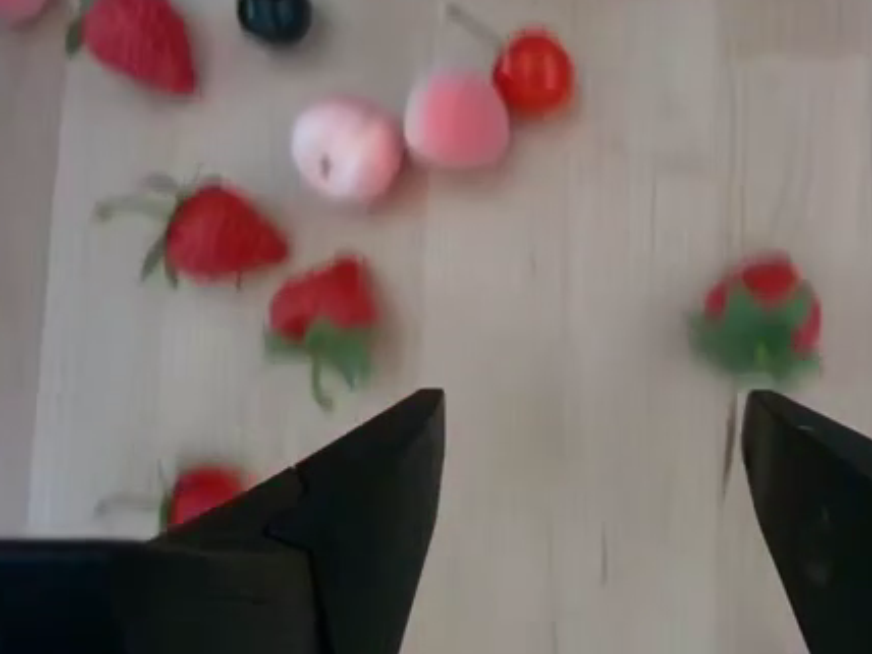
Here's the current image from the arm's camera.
Operator: which way does the dark cherry seen at (274, 7) need to move to get to the pink ball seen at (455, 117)? left or right?
Robot: Right
Operator: In image coordinates, is the strawberry seen at (324, 316) located right or left of the red cherry seen at (532, 68)?
Robot: Left
Operator: To get the pink ball to the strawberry seen at (324, 316), which way does it have to go in the frame: down or up?
Robot: Down
Operator: Is the red cherry seen at (532, 68) over 4 centimetres wide?
Robot: No
Operator: To drag the dark cherry seen at (274, 7) across to the strawberry seen at (324, 316), does it go up or down in the image?
Robot: Down
